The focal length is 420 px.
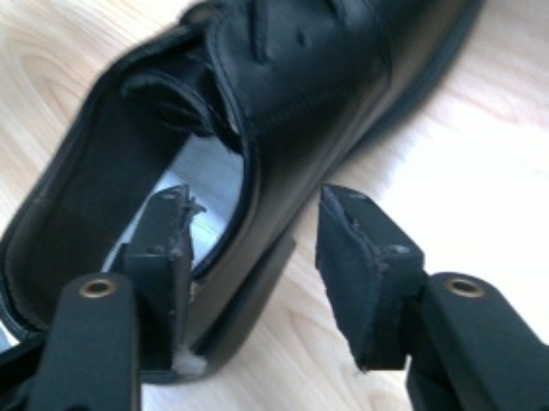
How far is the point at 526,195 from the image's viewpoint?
185 mm

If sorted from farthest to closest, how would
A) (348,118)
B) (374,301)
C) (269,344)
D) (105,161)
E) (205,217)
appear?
(205,217) > (269,344) > (105,161) > (348,118) > (374,301)

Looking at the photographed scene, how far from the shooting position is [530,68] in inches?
7.84

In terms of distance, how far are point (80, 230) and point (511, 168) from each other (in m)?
0.185

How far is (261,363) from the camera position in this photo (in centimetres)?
19.2

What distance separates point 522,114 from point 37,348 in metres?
0.205

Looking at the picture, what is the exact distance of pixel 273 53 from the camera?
0.398 feet

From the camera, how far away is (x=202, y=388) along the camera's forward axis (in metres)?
0.196

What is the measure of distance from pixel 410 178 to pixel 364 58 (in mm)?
74

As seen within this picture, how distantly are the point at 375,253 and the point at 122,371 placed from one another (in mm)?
45

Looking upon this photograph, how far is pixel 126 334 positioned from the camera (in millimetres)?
58

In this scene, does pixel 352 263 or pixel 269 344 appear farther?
pixel 269 344

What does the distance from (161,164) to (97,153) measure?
0.050 meters

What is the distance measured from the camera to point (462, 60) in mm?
208

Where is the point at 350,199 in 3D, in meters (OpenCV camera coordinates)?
(0.016, -0.001, 0.094)

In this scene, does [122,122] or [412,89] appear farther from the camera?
[412,89]

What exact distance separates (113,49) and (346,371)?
0.793 feet

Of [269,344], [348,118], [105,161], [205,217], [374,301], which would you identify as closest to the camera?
[374,301]

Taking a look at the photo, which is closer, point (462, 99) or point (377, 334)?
point (377, 334)

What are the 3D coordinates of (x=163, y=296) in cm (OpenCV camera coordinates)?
(-2.0, 1.6, 7.3)

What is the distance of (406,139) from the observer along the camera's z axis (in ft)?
0.670

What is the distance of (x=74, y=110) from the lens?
266mm

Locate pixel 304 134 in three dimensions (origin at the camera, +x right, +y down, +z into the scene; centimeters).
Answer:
(0.9, -2.2, 12.8)
